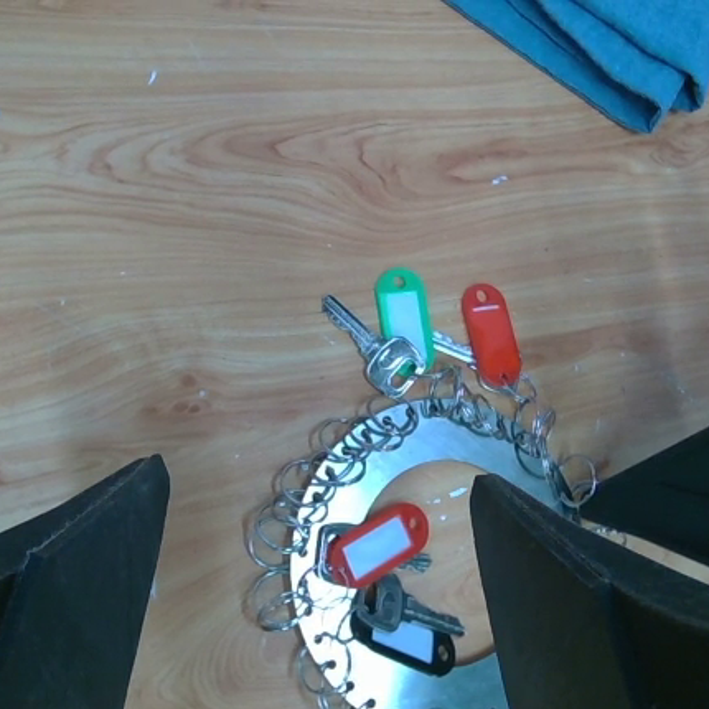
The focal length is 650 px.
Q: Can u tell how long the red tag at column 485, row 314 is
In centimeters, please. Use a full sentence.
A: In the real world, the longest dimension of the red tag at column 485, row 314 is about 4.8 centimeters.
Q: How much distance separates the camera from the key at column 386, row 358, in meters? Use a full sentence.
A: The camera is separated from the key at column 386, row 358 by 0.278 meters.
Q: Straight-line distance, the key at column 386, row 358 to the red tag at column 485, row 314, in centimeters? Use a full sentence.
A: A string stretched from the key at column 386, row 358 to the red tag at column 485, row 314 would measure 5.5 centimeters.
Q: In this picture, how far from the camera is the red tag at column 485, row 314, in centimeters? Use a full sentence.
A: The red tag at column 485, row 314 sits 29.6 centimeters from the camera.
